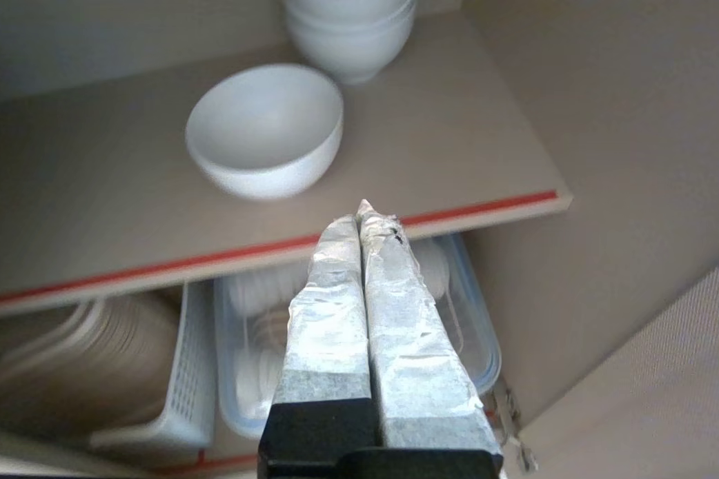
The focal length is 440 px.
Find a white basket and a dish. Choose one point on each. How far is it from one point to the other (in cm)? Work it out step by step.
White basket: at (183, 386), depth ≈ 56.5 cm
Dish: at (266, 131), depth ≈ 37.1 cm
Gap across the image ≈ 30.3 cm
Depth gap = 56.5 - 37.1 = 19.4 cm
Straight-line distance = √(gap across the image² + depth gap²) = √(30.3² + 19.4²) = 36.0 cm
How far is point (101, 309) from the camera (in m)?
0.45
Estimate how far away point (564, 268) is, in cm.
34.8
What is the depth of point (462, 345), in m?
0.48
